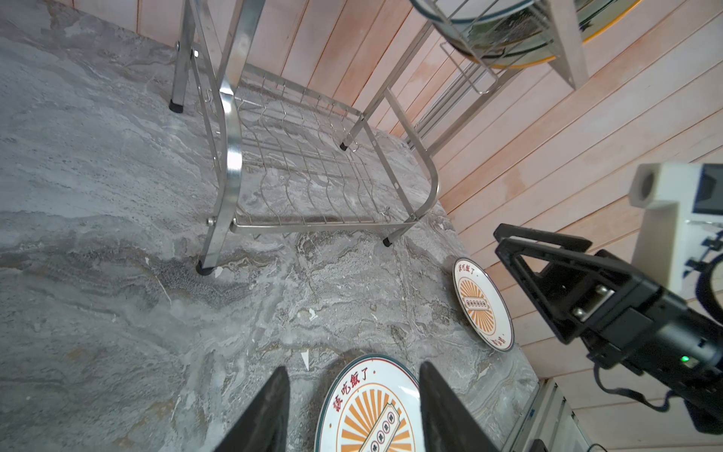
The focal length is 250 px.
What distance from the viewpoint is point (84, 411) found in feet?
0.57

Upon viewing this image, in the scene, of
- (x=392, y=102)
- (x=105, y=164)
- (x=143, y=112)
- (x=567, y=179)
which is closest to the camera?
(x=105, y=164)

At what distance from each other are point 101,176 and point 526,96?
0.82 metres

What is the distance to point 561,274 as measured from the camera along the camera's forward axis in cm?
21.0

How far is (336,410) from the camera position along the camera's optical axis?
26.6 cm

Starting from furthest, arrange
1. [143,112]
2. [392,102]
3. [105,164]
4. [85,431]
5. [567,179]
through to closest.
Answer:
[567,179]
[392,102]
[143,112]
[105,164]
[85,431]

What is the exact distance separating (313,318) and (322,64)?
1.560ft

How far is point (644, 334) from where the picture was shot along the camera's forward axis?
16.2cm

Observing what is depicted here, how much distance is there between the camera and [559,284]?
210 mm

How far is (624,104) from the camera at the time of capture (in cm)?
51.7

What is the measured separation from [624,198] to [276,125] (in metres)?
0.71

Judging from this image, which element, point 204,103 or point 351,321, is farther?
point 351,321

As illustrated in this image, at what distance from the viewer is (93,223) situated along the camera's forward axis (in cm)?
22.9

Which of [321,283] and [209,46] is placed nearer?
[209,46]

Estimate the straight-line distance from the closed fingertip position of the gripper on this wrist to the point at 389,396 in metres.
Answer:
0.27

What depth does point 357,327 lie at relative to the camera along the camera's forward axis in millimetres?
343

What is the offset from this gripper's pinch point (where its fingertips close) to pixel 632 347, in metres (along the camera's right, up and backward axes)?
(0.183, -0.022, -0.072)

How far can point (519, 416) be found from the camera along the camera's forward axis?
0.45 meters

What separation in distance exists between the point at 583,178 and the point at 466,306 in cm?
38.0

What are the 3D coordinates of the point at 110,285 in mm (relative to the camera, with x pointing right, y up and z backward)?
(-208, -43, -214)

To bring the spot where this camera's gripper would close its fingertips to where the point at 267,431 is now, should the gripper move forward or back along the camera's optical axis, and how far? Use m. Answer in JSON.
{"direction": "back", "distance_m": 0.030}

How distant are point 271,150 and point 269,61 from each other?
0.631ft

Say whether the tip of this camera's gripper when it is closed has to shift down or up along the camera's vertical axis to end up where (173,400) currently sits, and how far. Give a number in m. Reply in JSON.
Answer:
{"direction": "down", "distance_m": 0.077}

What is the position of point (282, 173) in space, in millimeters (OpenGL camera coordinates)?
(-115, 85, -402)

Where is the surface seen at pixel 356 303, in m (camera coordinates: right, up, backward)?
(0.002, -0.097, -0.363)

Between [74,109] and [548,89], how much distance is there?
847 millimetres

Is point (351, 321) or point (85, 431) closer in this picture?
point (85, 431)
